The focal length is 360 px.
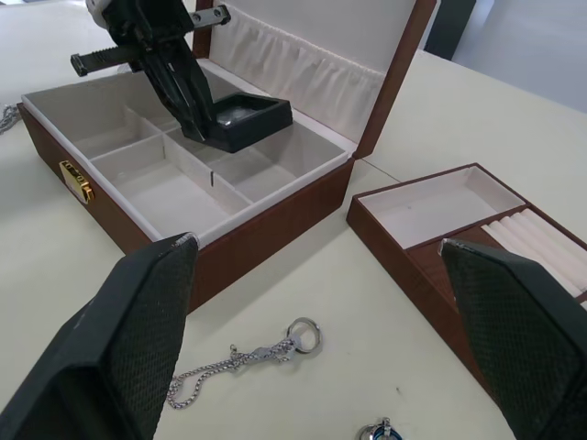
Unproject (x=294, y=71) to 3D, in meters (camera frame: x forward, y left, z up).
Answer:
(0.323, -0.001, 0.134)

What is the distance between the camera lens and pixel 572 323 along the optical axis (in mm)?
61

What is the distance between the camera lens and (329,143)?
298mm

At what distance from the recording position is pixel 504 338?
0.075 metres

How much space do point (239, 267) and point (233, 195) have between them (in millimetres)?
62

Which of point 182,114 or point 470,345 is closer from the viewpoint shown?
point 470,345

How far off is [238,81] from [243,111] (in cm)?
7.8

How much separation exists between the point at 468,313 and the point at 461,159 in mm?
366

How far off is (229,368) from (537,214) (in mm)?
288

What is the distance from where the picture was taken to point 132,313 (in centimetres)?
6.2

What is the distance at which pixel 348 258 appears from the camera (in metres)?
0.284

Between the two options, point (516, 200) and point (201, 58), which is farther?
point (201, 58)

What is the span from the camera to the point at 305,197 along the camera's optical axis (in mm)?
263

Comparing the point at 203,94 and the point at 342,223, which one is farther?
the point at 342,223

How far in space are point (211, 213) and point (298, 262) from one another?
0.268 feet

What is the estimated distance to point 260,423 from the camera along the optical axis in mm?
190

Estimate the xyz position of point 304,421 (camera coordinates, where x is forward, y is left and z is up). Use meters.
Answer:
(0.194, -0.006, -0.109)

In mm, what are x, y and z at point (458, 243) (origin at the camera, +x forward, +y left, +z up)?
(97, -45, -6)

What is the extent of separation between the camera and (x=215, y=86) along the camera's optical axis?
1.188 ft

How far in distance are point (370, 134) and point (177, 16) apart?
0.530 ft

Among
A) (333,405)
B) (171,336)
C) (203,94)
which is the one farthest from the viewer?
(203,94)

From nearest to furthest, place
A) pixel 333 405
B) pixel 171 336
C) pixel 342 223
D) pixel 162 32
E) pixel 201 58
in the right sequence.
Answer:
1. pixel 171 336
2. pixel 333 405
3. pixel 162 32
4. pixel 342 223
5. pixel 201 58

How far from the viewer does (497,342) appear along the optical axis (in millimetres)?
77
